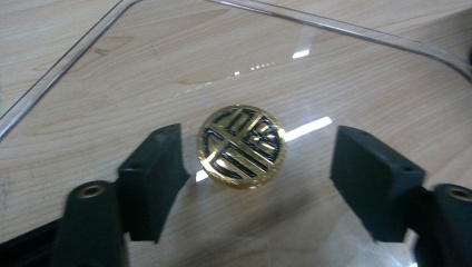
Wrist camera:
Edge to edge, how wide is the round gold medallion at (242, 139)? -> 1.2 inches
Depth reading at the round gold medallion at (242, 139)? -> 3.5 inches
